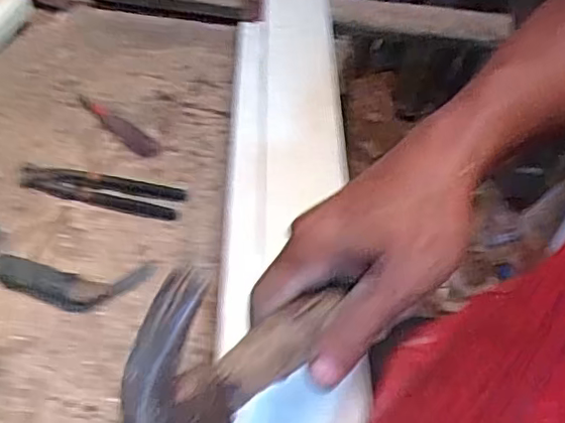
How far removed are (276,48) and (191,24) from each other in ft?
0.727

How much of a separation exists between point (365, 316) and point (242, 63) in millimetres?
580

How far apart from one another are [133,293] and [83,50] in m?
0.486

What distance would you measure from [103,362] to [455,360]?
44.1cm

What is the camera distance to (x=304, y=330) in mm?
295

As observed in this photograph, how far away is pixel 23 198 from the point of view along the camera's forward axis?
76.6cm

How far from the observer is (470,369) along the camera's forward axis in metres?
0.265

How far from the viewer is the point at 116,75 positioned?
0.923m

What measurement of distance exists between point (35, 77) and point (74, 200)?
0.292 meters

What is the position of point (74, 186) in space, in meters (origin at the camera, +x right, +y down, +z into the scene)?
(-0.266, -0.032, 0.772)

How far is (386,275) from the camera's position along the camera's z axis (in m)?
0.283

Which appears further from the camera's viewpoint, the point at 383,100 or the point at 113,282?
the point at 383,100

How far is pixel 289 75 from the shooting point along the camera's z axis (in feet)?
2.742

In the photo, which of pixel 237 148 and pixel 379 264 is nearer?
pixel 379 264

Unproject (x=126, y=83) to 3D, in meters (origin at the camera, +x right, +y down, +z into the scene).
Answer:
(-0.235, -0.194, 0.911)

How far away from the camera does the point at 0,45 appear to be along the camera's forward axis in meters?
1.016

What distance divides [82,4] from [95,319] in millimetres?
661

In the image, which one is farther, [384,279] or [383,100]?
[383,100]

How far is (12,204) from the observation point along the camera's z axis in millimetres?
760

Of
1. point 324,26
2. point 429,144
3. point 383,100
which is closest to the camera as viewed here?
point 429,144

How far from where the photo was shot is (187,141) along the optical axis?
0.826 meters

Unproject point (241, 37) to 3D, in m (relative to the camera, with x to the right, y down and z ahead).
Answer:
(-0.057, -0.243, 0.842)

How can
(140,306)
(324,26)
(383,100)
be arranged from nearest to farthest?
(140,306)
(324,26)
(383,100)
